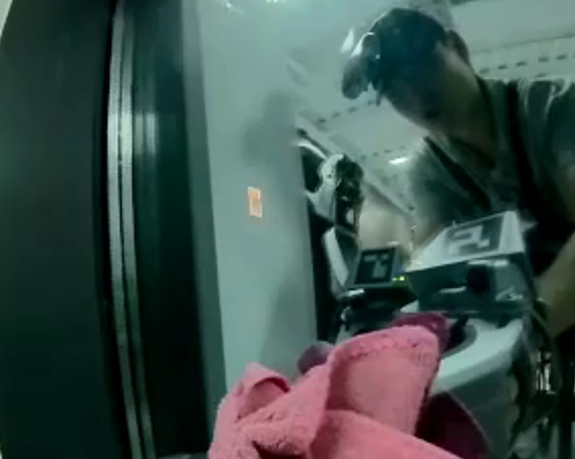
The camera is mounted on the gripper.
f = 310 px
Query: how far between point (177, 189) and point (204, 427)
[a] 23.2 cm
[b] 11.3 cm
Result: a
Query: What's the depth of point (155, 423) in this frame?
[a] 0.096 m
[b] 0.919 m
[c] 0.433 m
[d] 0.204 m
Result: d
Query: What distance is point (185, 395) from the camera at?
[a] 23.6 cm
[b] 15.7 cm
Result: a
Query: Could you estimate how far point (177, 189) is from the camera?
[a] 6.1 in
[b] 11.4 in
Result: b
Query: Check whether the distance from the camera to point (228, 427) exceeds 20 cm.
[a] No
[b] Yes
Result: a
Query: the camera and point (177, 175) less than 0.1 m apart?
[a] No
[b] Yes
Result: a
